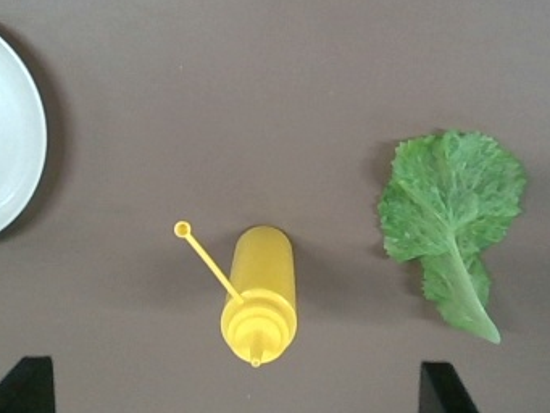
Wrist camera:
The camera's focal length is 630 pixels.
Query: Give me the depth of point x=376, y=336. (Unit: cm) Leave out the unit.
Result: 55.0
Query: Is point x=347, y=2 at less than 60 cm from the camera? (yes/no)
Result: yes
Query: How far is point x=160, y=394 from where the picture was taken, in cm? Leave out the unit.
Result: 57.6
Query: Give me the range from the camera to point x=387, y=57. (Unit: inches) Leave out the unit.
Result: 19.1
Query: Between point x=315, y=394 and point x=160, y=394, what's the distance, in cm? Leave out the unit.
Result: 13.8
